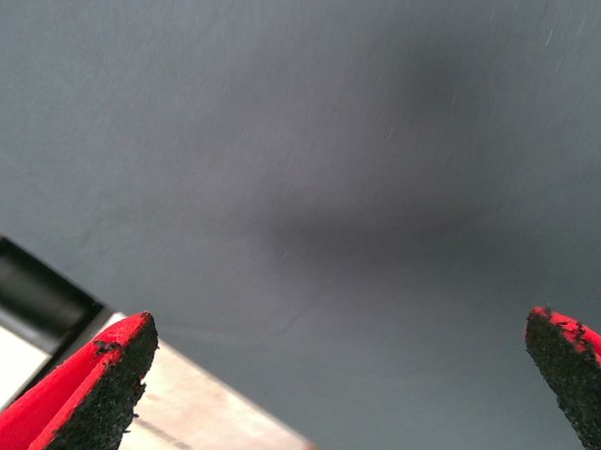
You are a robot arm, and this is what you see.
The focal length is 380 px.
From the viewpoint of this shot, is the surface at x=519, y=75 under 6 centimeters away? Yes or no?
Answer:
no
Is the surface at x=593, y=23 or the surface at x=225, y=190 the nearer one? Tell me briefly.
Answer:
The surface at x=593, y=23 is in front.
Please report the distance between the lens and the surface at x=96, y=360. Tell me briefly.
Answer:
7.7 centimeters or so.
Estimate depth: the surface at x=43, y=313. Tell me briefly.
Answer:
Approximately 49.2 centimeters.
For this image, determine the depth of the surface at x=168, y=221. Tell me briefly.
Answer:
That's 19.5 centimeters.
